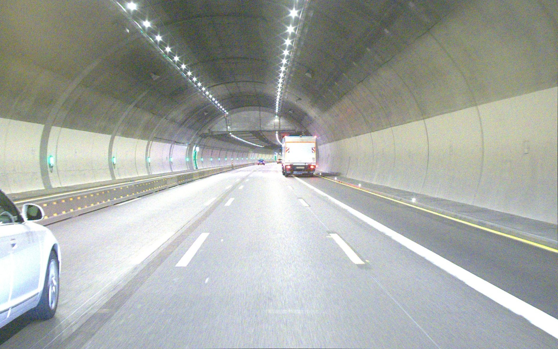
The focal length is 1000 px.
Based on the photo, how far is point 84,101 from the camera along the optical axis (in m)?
49.7

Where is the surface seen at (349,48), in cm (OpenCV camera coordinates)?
(330, -555, 4552)

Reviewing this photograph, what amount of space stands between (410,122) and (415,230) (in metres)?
24.1

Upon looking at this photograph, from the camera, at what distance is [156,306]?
34.2ft

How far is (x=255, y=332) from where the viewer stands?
29.1 ft

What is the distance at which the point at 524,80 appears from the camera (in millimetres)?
24606

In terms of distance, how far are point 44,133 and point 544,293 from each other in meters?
35.6

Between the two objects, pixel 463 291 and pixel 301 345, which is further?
pixel 463 291

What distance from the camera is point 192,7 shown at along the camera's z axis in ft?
141

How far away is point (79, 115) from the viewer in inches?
1979

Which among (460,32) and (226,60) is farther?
(226,60)

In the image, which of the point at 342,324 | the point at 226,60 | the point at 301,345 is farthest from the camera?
the point at 226,60

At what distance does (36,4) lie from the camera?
30955 millimetres

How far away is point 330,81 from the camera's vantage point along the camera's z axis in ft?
208

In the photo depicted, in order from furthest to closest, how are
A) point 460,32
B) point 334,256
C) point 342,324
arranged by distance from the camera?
point 460,32 → point 334,256 → point 342,324

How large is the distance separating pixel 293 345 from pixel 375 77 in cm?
3971

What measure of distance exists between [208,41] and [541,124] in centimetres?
3295

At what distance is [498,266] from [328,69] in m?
44.3

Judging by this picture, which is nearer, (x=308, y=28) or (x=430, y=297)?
(x=430, y=297)

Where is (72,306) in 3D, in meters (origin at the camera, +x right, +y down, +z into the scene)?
(-2.10, 1.38, 10.24)

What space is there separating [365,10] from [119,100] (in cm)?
2614

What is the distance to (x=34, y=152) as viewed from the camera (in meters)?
43.0

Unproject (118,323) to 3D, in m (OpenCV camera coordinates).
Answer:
(-1.47, 1.40, 9.21)
